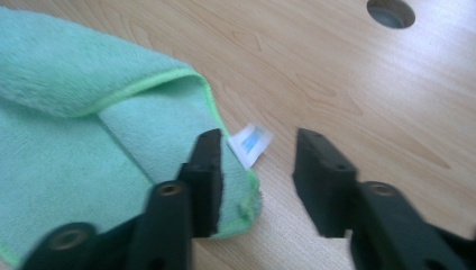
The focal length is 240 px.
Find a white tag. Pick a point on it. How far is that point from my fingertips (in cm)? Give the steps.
Where the fingertips would meet: at (256, 153), depth: about 11.2 cm
White tag: at (248, 143), depth: about 17.5 cm
Forward = object depth - fingertip depth = 17.5 - 11.2 = 6.3 cm
Right of the fingertips: about -0.1 cm
Down from the fingertips: about -0.3 cm
Straight-line distance = sqrt(forward^2 + right^2 + down^2) = sqrt(6.3^2 + (-0.1)^2 + (-0.3)^2) = 6.3 cm
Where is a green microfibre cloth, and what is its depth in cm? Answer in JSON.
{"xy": [108, 109], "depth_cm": 15.5}
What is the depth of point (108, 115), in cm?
15.6
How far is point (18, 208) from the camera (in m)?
0.148
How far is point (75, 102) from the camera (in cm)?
14.6
